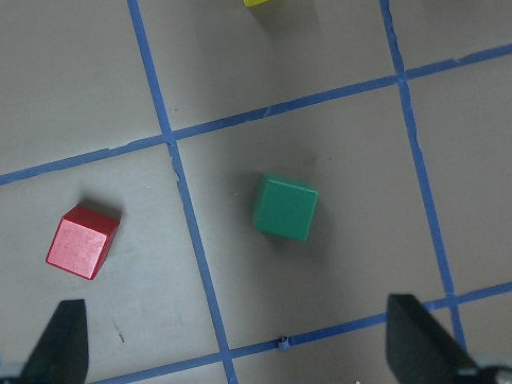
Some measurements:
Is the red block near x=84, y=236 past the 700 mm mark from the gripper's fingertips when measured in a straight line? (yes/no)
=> No
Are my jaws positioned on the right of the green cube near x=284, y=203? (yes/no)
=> No
